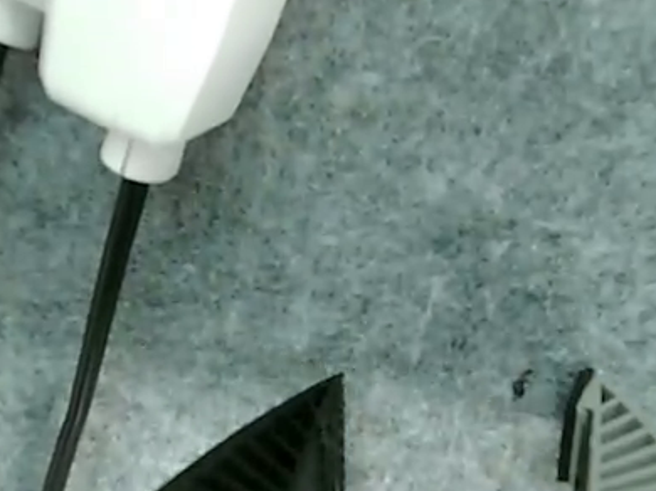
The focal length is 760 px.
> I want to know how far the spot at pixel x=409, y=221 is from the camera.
About 11.5 cm
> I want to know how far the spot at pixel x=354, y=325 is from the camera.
About 11.9 cm
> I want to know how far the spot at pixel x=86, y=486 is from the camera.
About 13.3 cm
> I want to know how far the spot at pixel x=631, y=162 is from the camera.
About 10.9 cm
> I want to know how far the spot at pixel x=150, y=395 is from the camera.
About 12.7 cm
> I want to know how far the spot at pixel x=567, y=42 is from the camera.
About 10.6 cm
